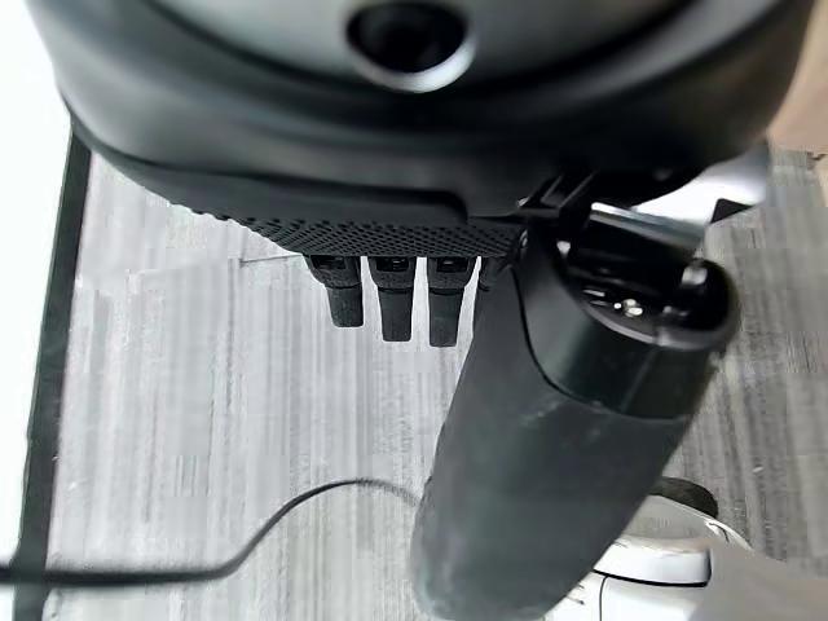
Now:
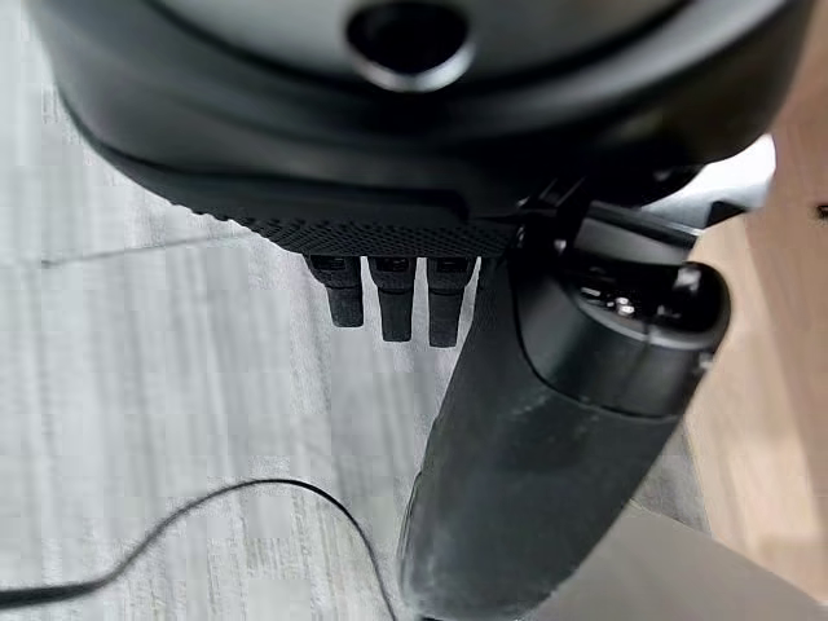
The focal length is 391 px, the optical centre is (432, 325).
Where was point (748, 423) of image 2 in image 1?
out of view
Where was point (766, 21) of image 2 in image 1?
on the gripper
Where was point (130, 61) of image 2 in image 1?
on the gripper
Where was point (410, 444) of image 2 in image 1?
hidden
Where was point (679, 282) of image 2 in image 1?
on the gripper
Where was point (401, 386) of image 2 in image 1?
hidden
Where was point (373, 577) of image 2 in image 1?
hidden
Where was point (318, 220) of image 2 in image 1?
on the gripper
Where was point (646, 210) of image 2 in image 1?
on the gripper
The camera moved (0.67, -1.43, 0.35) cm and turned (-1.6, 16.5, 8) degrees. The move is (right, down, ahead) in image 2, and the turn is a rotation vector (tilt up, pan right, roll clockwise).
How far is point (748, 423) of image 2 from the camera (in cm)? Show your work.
In image 1: out of view, so can't triangulate
Depth ≈ 46.9 cm
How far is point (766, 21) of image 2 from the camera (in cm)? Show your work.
In image 1: it moves with the camera, so can't triangulate
Depth ≈ 3.8 cm
